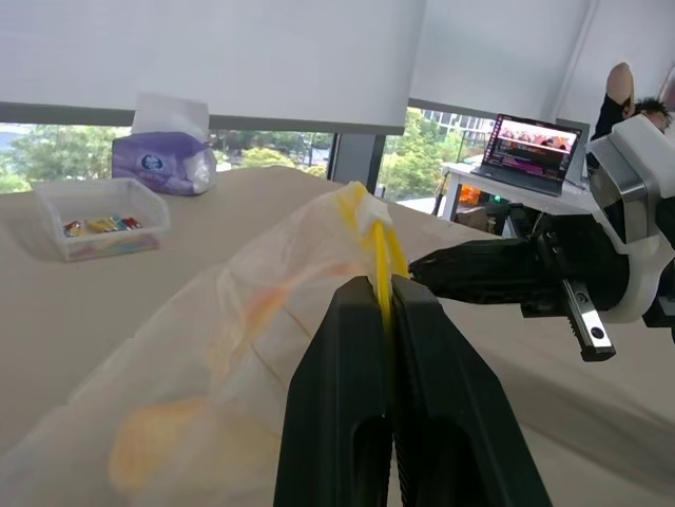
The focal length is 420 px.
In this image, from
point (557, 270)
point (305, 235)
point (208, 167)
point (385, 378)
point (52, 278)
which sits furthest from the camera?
point (208, 167)

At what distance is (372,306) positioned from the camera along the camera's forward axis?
0.256 ft

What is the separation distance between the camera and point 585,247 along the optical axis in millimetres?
204

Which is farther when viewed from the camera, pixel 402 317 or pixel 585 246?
pixel 585 246

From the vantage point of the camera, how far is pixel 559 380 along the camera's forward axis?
319 mm

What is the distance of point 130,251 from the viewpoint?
411 mm

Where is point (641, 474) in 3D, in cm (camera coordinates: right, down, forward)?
(18.5, 13.4, 24.9)

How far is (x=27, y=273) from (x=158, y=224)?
0.127 meters

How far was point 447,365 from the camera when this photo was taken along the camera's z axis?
2.58 inches

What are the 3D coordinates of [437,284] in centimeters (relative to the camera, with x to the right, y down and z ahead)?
(5.3, 1.6, 22.1)

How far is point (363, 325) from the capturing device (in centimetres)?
7.3

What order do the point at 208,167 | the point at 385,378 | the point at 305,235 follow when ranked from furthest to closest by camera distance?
the point at 208,167 → the point at 305,235 → the point at 385,378

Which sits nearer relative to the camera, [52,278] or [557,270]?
[557,270]

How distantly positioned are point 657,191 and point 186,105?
0.572 metres

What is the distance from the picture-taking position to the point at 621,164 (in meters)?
0.184

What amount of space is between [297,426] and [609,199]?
7.49 inches

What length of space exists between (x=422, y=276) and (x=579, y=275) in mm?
76

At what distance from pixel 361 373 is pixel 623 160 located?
18.3 centimetres

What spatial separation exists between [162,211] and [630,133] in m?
0.406

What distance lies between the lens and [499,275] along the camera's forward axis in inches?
8.44

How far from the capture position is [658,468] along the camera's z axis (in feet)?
0.838

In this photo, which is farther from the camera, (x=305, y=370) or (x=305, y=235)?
(x=305, y=235)

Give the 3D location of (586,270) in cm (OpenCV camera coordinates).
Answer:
(12.1, 0.8, 20.0)
